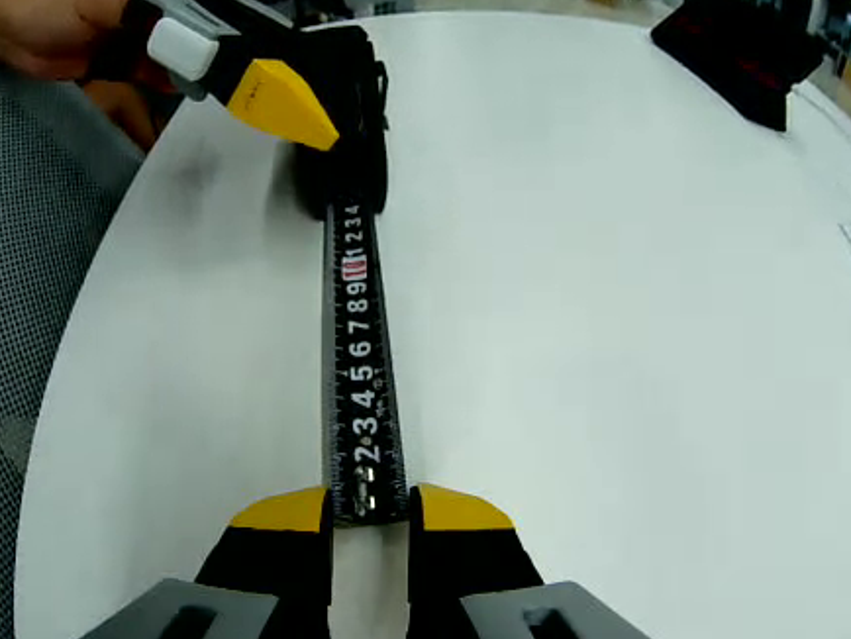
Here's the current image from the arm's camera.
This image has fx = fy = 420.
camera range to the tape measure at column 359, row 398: 12.9 cm
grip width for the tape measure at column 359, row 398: 2.2 cm
